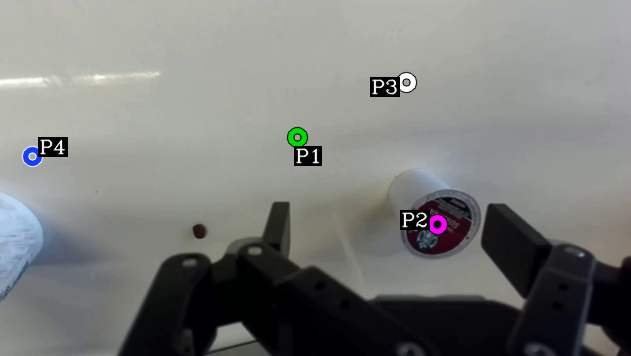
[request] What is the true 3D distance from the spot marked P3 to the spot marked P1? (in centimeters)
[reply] Roughly 7cm in a straight line.
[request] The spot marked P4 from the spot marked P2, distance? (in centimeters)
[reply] About 24cm apart.
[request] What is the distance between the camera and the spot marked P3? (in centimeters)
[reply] Roughly 22cm from the viewpoint.
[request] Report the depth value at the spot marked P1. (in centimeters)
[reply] Close to 23cm.
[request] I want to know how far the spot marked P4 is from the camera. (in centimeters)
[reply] That's 21cm.
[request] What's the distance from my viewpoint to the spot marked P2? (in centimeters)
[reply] About 22cm.
